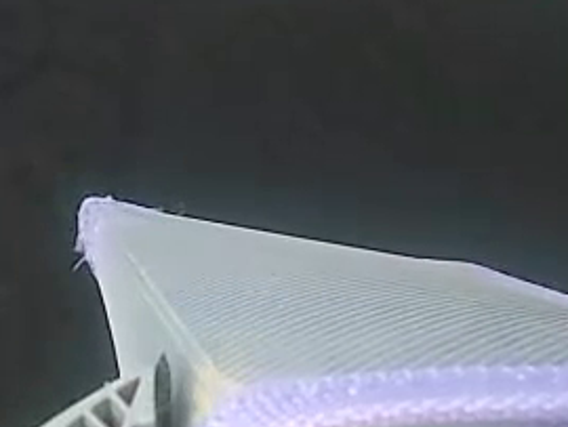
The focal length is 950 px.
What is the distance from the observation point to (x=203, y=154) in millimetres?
355

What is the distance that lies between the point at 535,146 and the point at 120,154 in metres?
0.155

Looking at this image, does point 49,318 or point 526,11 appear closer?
point 49,318

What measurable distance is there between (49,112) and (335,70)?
0.370 ft

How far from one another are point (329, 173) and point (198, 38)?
0.278ft

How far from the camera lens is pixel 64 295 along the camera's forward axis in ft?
1.044

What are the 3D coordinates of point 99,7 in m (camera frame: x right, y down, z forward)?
(-0.077, -0.086, 0.398)

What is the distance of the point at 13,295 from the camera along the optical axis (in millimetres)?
318

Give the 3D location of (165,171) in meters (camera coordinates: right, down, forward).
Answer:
(-0.044, -0.015, 0.349)

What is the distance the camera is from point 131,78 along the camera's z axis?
375 mm

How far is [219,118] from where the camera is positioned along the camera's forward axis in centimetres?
36.5

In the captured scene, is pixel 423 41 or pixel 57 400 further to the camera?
pixel 423 41

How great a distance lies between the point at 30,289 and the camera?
319 millimetres

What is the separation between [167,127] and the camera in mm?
362

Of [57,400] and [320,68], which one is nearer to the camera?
[57,400]

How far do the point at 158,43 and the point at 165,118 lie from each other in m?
0.041

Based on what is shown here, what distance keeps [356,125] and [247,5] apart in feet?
0.254

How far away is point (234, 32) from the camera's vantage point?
391mm

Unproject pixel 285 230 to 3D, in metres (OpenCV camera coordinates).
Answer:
(0.000, 0.006, 0.336)

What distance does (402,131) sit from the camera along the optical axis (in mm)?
363

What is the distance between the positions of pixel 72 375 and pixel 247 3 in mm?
179
